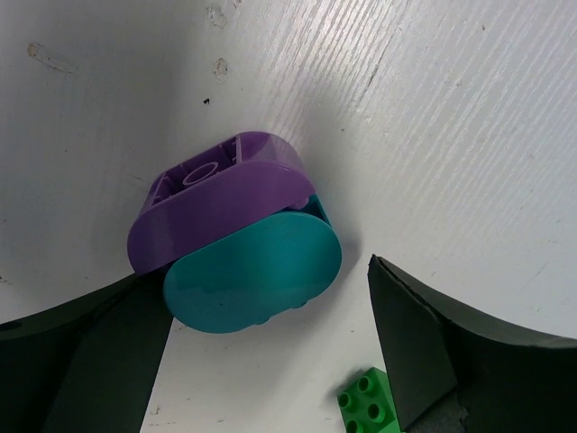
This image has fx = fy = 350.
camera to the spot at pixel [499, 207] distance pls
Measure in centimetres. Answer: 15.8 cm
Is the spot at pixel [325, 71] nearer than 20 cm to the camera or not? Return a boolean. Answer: True
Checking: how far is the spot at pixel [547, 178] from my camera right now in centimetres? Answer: 15.4 cm
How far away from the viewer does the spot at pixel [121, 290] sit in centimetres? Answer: 10.0 cm
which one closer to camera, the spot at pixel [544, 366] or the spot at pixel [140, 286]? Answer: The spot at pixel [544, 366]
